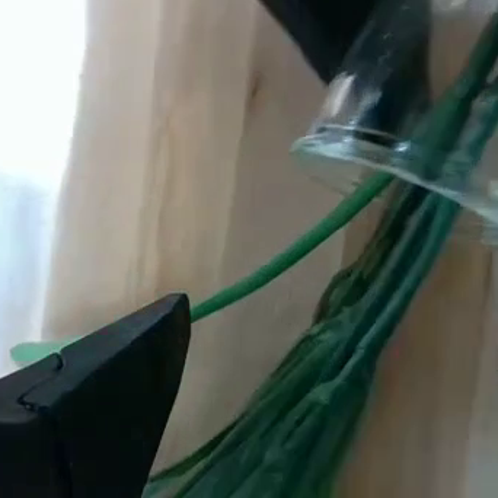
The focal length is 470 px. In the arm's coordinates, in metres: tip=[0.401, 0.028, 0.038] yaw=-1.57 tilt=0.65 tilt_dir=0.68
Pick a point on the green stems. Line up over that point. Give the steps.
Green stems: at (401, 289)
Going straight down, the gripper lands at: (352, 322)
Gap right in the picture: about 0.013 m
Gap up in the picture: about 0.008 m
Picture right, in the arm's axes = (cos(yaw), sin(yaw)) = (cos(-1.57), sin(-1.57)) = (0.001, -1.000)
Picture up, in the arm's axes = (-sin(yaw), cos(yaw)) = (1.000, 0.001)
Move = gap right * picture right + gap up * picture up = 0.013 * (0.001, -1.000) + 0.008 * (1.000, 0.001) = (0.008, -0.013) m
Goal = tip + move = (0.401, 0.028) + (0.008, -0.013) = (0.409, 0.015) m
Length of the move = sqrt(0.008^2 + (-0.013)^2) = 0.015 m
Lined up to begin with (within 0.02 m)? 0.015 < 0.02, so yes
